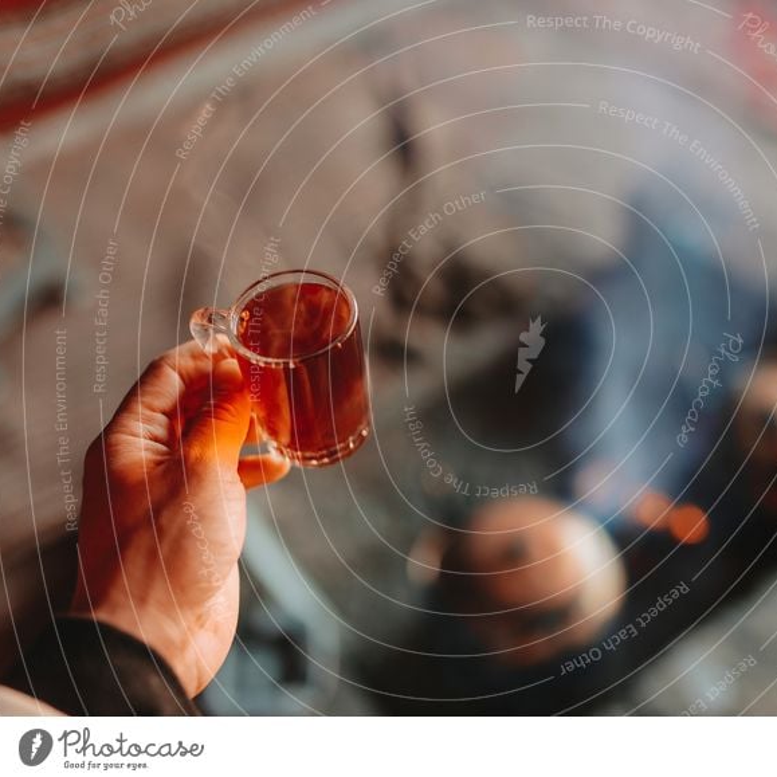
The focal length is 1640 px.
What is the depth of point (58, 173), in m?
0.693
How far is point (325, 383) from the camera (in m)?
0.661
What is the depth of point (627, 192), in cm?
70.2
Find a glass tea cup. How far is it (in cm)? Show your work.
Location: (298, 363)
Endpoints: (261, 279), (341, 458)
Size in pixels = √((341 − 261)² + (458 − 279)²) = 196 px
Actual size ≈ 8.0 cm
Depth = focal length × actual size / size in pixels = 1640 × 8.0 / 196 = 66.9 cm
